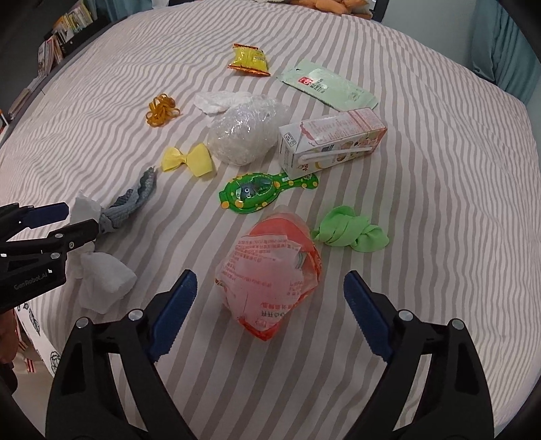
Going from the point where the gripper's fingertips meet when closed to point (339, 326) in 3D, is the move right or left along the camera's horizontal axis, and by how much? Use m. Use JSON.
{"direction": "right", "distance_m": 0.056}

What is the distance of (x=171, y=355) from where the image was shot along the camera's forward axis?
129mm

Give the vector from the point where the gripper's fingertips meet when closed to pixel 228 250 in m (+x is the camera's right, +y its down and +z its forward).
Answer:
(-0.038, -0.008, 0.050)

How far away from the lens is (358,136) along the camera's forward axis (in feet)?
0.602

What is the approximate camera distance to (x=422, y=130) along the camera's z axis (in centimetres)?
24.7

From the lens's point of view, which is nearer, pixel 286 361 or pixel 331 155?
pixel 286 361

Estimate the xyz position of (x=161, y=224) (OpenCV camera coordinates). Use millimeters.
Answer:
(-107, 7, 186)

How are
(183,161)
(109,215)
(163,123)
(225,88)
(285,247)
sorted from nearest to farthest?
(285,247), (109,215), (183,161), (163,123), (225,88)

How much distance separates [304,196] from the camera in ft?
0.699

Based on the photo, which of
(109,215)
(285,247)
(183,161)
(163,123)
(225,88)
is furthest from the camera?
(225,88)

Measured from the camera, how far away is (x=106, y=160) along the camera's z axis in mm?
223

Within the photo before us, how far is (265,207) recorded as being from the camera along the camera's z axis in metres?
0.210

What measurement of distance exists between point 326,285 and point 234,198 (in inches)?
4.75

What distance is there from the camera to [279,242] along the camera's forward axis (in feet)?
0.406

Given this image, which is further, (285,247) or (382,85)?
(382,85)

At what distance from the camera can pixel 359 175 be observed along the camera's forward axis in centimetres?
21.9

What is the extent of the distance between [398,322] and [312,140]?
161 millimetres

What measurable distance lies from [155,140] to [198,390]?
0.926 feet

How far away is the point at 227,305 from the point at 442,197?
0.287 metres

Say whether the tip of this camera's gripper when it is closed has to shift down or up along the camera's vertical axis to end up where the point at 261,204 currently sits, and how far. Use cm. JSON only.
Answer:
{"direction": "up", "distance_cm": 5.0}

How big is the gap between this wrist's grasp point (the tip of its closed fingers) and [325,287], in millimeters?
65

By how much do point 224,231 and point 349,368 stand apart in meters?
0.168

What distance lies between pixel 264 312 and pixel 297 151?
0.432ft

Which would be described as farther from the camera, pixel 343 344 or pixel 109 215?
pixel 109 215

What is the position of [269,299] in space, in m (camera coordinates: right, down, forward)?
(0.000, 0.047, 0.115)

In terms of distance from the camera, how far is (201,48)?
12.59 inches

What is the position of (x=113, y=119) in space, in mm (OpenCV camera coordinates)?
(-263, -165, 247)
